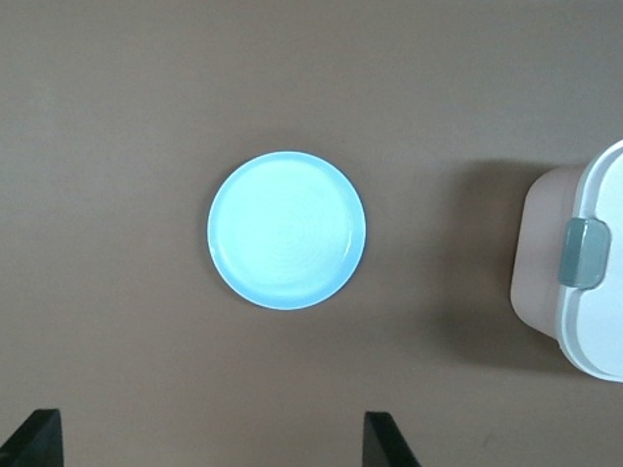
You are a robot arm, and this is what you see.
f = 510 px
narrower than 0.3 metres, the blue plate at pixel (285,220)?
yes
